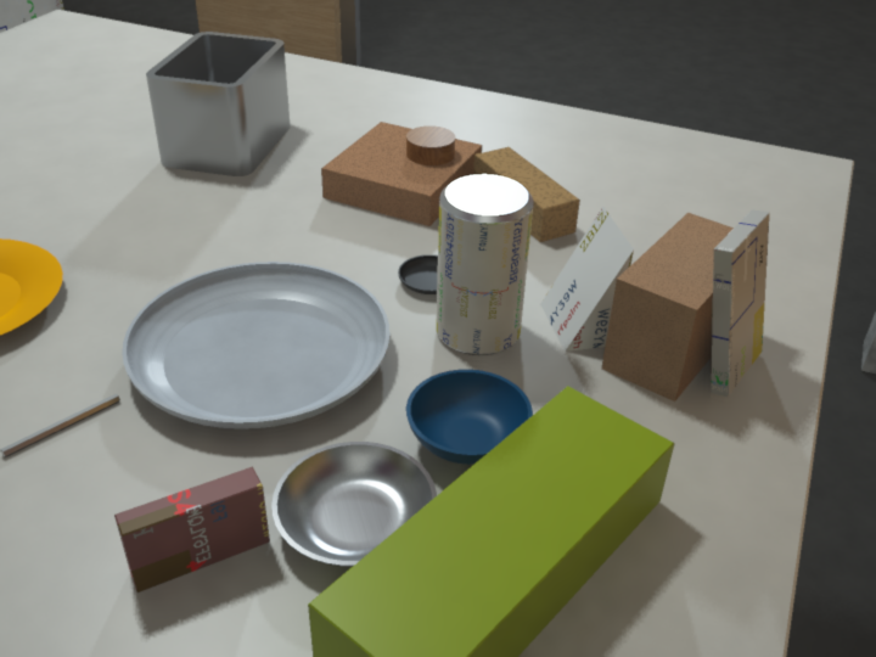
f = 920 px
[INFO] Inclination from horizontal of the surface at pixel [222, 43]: 90 deg
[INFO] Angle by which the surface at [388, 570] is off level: 0 deg
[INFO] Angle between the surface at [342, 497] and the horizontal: 0 deg
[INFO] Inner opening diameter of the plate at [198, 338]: 0.187 metres
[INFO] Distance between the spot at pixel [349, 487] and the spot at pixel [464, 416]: 0.100 metres
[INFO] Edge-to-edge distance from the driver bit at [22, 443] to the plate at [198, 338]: 0.014 metres
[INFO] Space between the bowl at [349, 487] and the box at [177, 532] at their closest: 0.004 metres
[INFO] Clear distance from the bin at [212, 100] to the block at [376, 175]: 0.089 metres
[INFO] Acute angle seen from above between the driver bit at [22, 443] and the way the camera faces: 45 deg
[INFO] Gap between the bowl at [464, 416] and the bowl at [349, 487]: 0.011 metres
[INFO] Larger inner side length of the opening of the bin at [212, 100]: 0.119 metres
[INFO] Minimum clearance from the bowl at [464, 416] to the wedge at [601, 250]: 0.087 metres
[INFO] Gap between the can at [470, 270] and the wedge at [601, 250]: 0.027 metres
